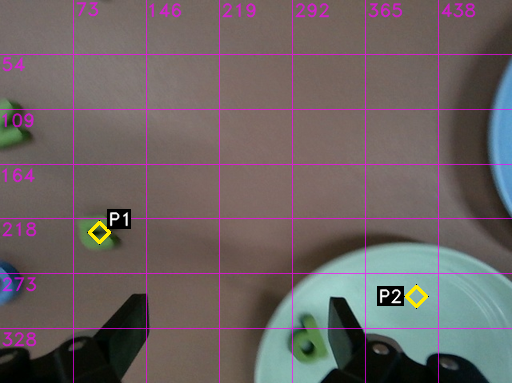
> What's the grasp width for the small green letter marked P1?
2.5 centimeters
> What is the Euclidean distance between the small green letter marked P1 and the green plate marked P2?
24.0 centimeters
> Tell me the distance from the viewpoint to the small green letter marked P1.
23.4 centimeters
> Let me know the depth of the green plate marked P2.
22.3 centimeters
